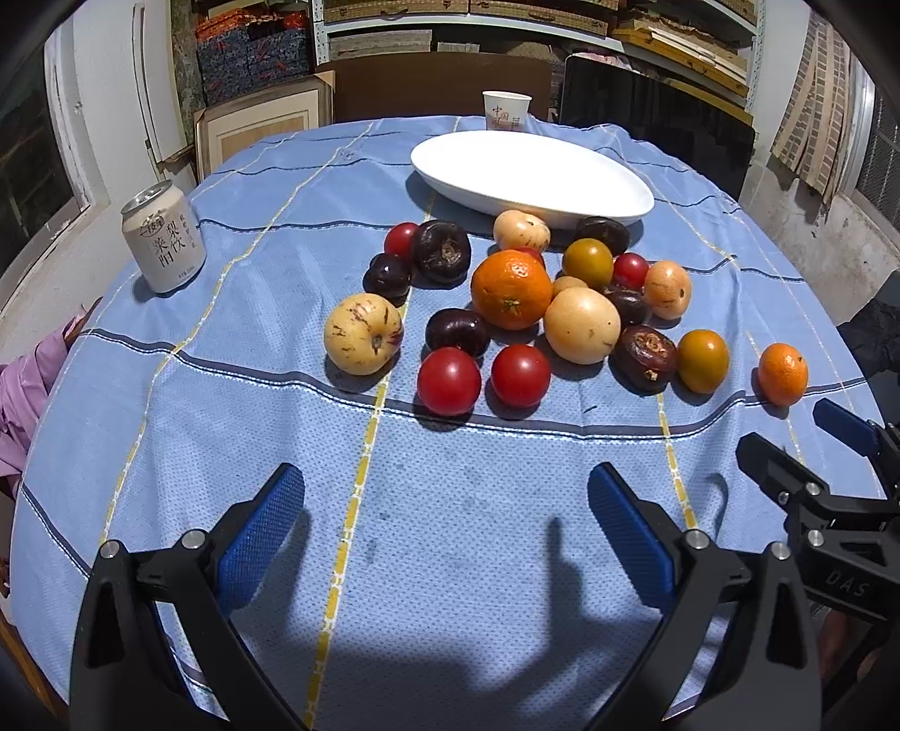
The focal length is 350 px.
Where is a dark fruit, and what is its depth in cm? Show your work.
Position in the image: (451, 328)
Edge pixels: (426, 325), (489, 336)
Size in the image = √((489 − 426)² + (336 − 325)²) = 64 px
Physical size ≈ 3.2 cm
Depth = focal length × physical size ÷ size in the image = 350 × 3.2 ÷ 64 = 17.5 cm
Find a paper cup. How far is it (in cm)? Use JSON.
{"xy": [504, 107], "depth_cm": 38.6}
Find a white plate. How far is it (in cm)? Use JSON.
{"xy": [489, 171], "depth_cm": 34.7}
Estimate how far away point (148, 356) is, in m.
0.184
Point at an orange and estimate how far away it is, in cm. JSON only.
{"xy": [511, 285], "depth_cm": 17.4}
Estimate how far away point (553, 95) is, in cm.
97.9
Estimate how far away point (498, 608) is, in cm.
11.3
